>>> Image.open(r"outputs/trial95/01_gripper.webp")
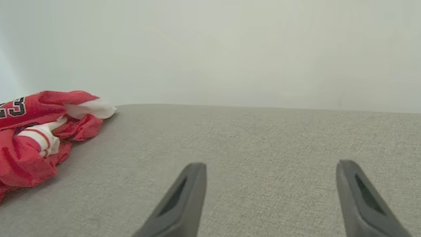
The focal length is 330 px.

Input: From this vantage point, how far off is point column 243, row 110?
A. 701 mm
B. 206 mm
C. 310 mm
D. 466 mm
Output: D
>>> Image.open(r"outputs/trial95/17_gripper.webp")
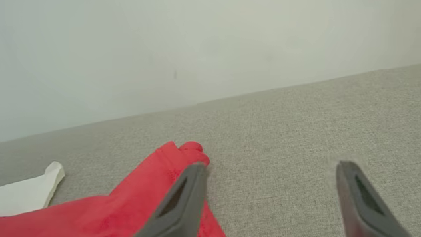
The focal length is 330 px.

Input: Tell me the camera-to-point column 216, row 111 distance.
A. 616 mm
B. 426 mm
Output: B
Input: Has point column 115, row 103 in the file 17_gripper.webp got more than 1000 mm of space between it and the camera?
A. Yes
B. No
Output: B
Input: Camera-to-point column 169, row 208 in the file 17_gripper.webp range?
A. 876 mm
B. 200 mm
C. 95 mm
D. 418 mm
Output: C
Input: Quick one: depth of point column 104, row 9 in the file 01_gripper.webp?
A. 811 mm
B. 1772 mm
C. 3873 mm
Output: A
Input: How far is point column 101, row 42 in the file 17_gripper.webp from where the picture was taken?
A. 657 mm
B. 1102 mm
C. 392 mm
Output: A
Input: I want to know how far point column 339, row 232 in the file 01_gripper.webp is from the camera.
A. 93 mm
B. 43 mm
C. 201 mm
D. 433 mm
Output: C
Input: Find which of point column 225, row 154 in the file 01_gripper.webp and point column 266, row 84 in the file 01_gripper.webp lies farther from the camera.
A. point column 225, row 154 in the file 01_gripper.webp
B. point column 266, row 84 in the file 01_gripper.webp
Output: B
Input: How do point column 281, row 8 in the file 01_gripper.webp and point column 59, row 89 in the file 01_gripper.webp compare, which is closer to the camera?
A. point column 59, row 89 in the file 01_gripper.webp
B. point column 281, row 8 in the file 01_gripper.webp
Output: B
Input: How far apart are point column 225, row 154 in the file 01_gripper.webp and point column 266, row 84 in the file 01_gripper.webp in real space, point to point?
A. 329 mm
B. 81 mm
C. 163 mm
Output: A
